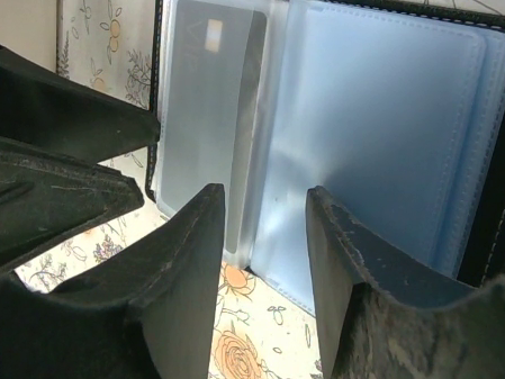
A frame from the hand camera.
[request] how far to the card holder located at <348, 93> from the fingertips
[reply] 0.040 m
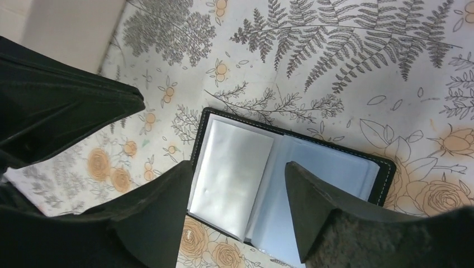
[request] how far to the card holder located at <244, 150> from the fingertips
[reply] 0.063 m
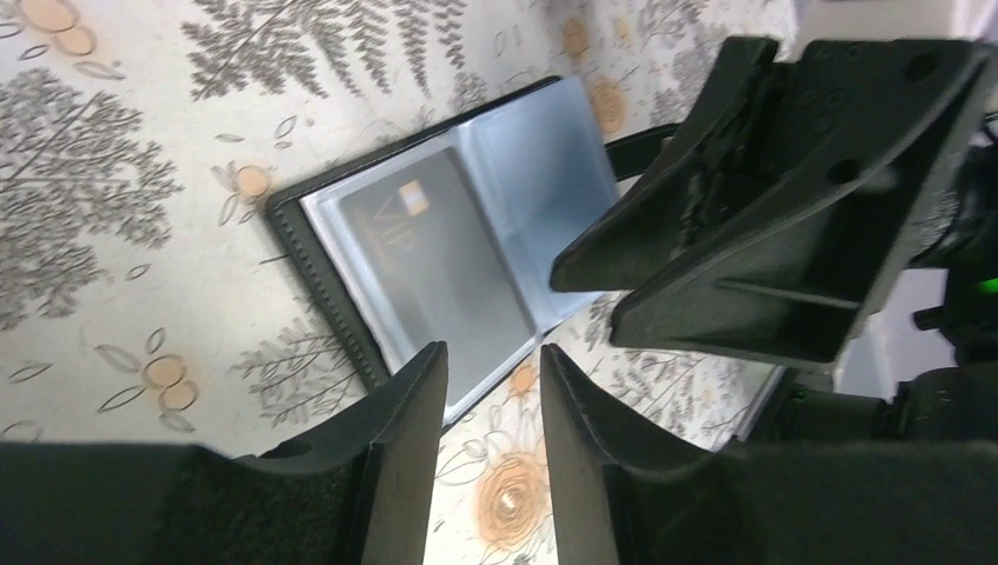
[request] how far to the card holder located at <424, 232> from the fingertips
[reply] 0.064 m
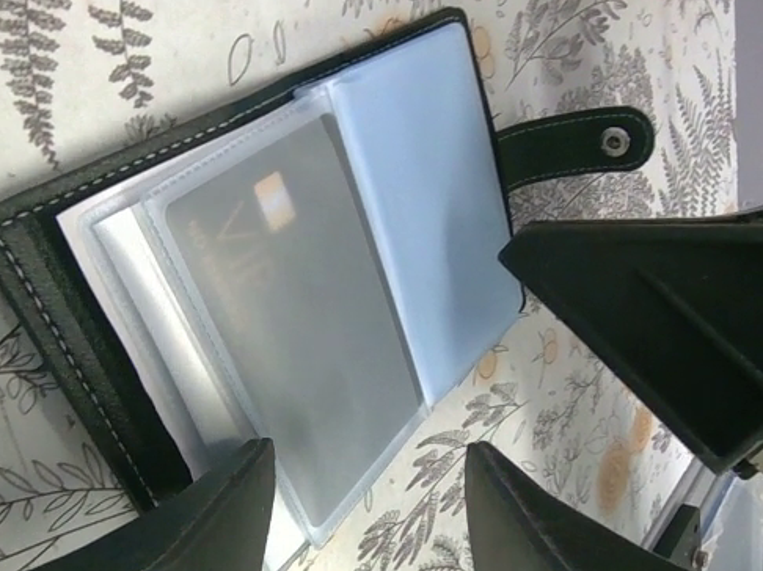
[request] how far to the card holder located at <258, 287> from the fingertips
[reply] 0.044 m
